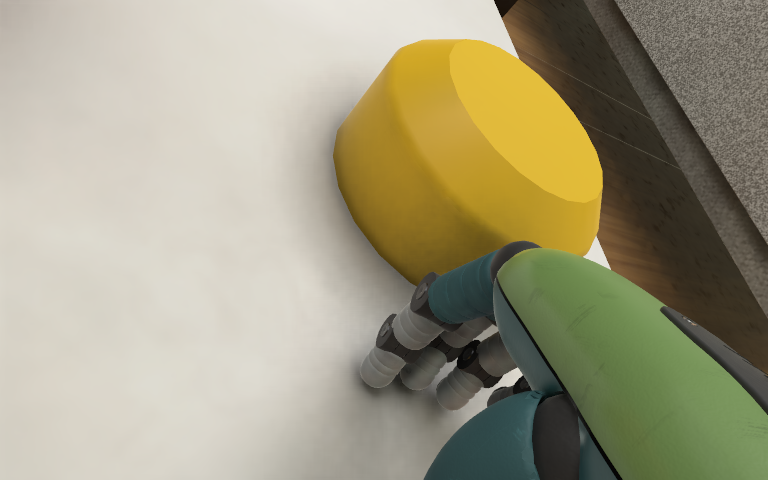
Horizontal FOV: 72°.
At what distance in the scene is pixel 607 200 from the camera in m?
1.491

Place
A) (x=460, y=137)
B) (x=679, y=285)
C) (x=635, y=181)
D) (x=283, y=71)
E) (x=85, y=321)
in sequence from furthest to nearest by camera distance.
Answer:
1. (x=635, y=181)
2. (x=679, y=285)
3. (x=283, y=71)
4. (x=460, y=137)
5. (x=85, y=321)

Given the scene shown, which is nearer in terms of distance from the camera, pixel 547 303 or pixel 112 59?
pixel 547 303

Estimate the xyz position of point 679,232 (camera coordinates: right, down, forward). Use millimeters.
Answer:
(935, -24, 1675)

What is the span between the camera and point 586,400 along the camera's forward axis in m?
0.088

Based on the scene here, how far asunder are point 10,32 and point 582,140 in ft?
0.849

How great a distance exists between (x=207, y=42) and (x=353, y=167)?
97 millimetres

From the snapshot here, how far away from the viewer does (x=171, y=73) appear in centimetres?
23.6

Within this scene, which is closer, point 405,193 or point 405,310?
point 405,310

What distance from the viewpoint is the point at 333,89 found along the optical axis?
0.299m

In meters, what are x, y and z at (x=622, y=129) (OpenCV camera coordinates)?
(0.851, -0.394, 1.890)

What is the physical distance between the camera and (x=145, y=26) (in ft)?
0.795

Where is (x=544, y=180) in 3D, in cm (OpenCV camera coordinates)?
(6.9, -2.6, 22.9)

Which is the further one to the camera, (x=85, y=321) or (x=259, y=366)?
(x=259, y=366)

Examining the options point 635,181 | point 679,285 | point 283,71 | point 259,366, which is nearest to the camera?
point 259,366

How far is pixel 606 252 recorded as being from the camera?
1321mm

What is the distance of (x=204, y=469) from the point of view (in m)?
0.160

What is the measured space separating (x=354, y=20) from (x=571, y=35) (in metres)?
2.074

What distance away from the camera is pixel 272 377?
0.188 metres

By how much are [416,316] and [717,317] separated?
162.0 centimetres

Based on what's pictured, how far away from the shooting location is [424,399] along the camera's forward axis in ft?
0.723

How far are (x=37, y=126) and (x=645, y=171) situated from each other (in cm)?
190.7

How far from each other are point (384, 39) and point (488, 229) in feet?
0.655
